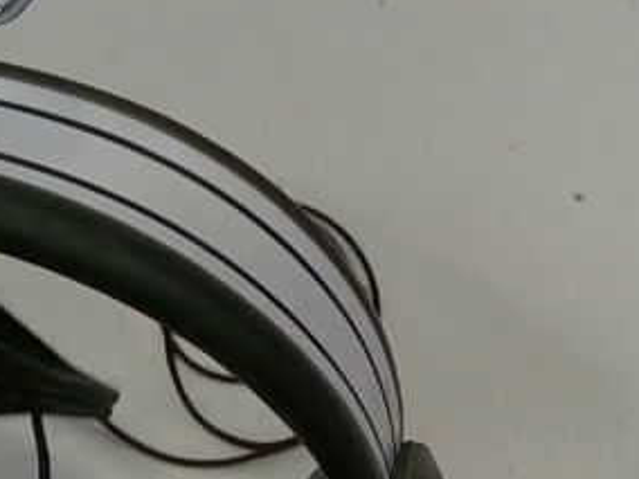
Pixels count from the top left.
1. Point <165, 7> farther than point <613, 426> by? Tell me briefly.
Depth-wise, point <165, 7> exceeds point <613, 426> by 20.5cm.
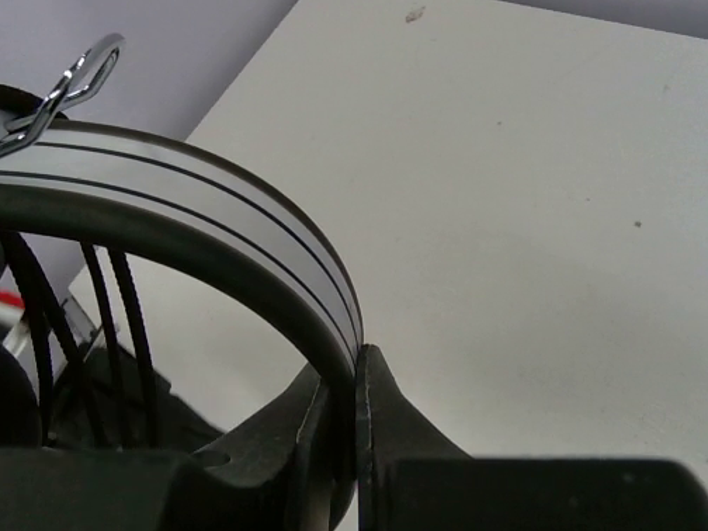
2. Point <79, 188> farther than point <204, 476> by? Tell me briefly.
Depth-wise, point <79, 188> exceeds point <204, 476> by 5.9cm.
